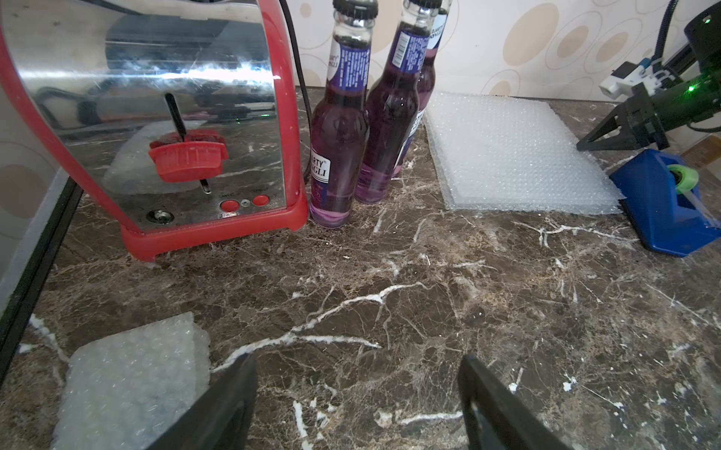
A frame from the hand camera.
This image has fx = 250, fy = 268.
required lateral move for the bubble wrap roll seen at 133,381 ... Left
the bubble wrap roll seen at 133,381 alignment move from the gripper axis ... 0.150 m to the left, 0.076 m down
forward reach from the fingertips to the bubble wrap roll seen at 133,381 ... 0.044 m
